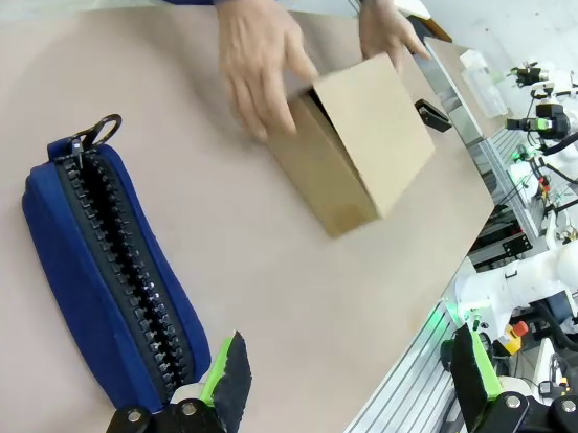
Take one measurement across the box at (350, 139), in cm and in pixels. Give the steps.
Physical size ≈ 17.7 cm
Edge pixels: (316, 81), (390, 209)
Size in pixels = √((390 − 316)² + (209 − 81)²) = 148 px
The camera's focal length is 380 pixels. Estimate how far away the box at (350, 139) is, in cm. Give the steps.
Depth = focal length × physical size / size in pixels = 380 × 17.7 / 148 = 45.4 cm
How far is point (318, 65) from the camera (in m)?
0.640
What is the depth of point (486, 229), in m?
2.161
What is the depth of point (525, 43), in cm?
263.9
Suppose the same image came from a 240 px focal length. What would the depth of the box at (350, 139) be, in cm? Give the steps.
Depth = focal length × physical size / size in pixels = 240 × 17.7 / 148 = 28.7 cm
